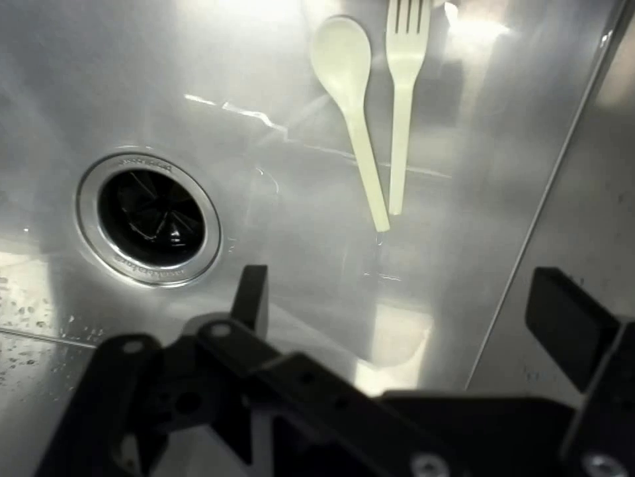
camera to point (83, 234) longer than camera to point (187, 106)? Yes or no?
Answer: Yes.
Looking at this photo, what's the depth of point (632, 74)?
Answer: 25.5 cm.
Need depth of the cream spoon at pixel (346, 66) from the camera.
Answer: 30.9 cm.
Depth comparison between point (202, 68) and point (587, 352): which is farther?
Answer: Point (202, 68).
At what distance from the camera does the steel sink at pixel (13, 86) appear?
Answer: 33.9 cm.
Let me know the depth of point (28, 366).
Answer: 42.4 cm.
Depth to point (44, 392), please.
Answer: 40.3 cm.
